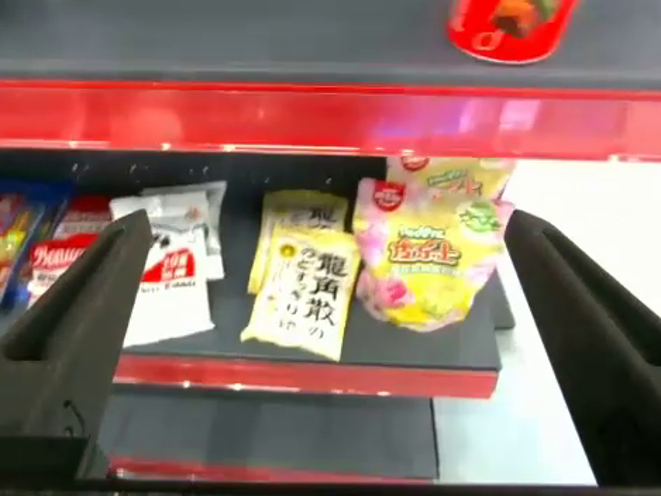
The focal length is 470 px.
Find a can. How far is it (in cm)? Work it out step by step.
Location: (506, 21)
Edge pixels: (447, 26), (567, 26)
Size in the image = 567 − 447 = 120 px
Actual size ≈ 6.4 cm
Depth = focal length × actual size ÷ size in the image = 470 × 6.4 ÷ 120 = 25.1 cm
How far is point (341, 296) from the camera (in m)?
0.663
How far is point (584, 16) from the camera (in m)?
0.300
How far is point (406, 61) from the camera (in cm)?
26.3
